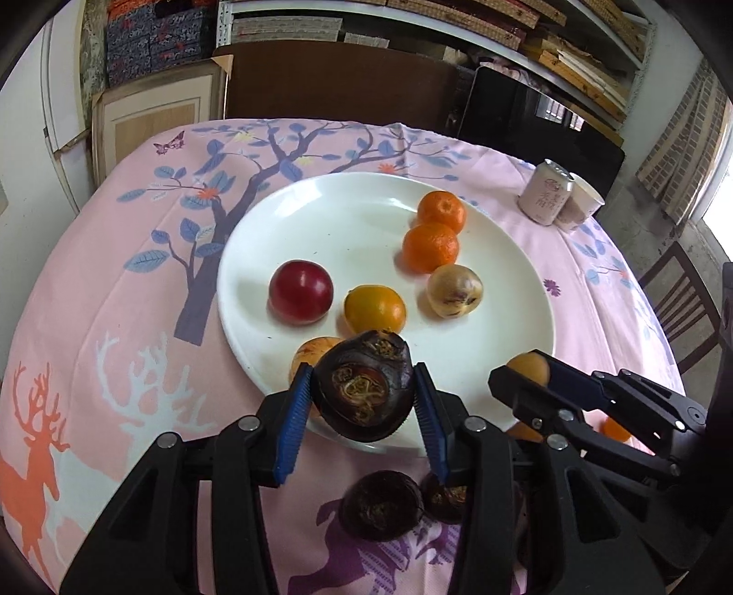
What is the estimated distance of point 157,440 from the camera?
61 mm

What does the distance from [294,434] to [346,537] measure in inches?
3.67

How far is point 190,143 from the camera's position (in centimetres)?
32.2

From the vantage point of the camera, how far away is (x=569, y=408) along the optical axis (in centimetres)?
9.1

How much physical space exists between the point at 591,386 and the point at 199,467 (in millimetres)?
171

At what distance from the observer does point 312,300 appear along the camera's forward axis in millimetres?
165

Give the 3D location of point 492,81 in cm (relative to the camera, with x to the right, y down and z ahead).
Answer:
(46.2, -78.2, 69.1)

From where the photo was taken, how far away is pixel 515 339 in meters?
0.198

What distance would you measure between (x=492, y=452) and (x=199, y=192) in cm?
33.7

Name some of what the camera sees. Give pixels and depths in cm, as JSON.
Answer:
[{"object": "tan fruit", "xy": [526, 366], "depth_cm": 12.8}, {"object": "dark brown fruit", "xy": [363, 391], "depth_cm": 10.3}, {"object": "white plate", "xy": [367, 220], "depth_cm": 25.7}]

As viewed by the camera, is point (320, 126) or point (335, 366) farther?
point (320, 126)

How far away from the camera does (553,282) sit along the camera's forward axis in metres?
0.276

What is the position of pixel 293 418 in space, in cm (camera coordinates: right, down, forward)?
(-2.3, 3.8, 8.6)

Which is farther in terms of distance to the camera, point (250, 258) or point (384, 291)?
point (250, 258)

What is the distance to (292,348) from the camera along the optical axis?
171mm

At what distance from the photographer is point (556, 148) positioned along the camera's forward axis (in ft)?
2.982

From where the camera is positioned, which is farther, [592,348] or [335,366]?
[592,348]

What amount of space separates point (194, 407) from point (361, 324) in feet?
0.382
